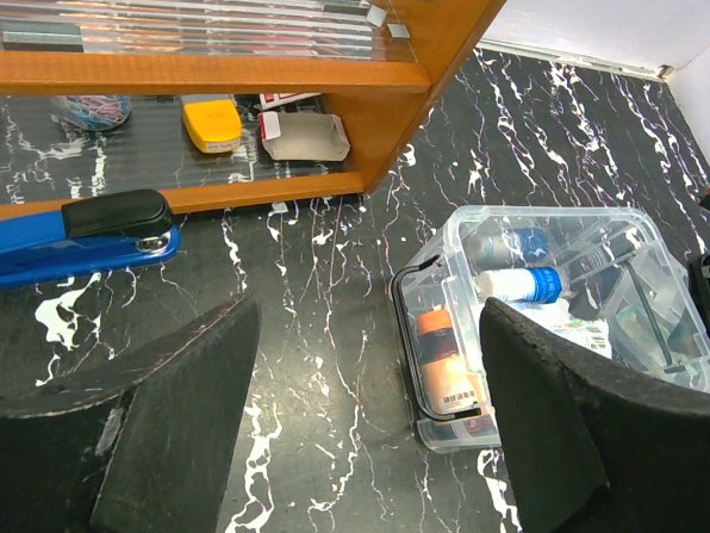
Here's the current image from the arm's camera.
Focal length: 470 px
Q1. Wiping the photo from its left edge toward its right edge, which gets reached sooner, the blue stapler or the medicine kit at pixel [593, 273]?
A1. the blue stapler

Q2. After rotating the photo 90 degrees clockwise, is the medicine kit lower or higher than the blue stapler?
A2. lower

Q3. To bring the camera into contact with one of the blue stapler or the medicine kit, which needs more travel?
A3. the medicine kit

